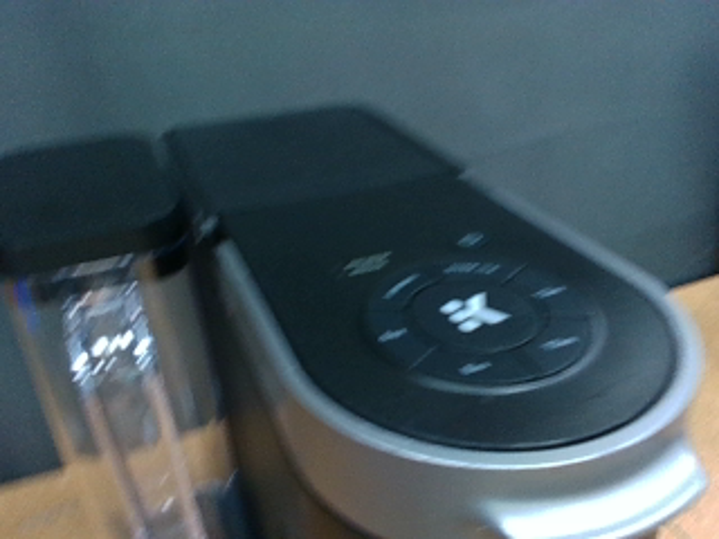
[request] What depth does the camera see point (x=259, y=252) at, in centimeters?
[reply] The camera is 24.3 cm from point (x=259, y=252).
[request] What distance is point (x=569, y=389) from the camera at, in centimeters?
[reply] Its depth is about 17.2 cm.
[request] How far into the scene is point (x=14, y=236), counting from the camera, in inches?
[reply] About 10.3 in.
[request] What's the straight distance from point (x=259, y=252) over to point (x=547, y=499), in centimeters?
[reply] 13.2 cm or so.
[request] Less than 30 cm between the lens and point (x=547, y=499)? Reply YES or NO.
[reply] YES
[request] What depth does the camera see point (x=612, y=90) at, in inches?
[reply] I'd estimate 26.7 in.
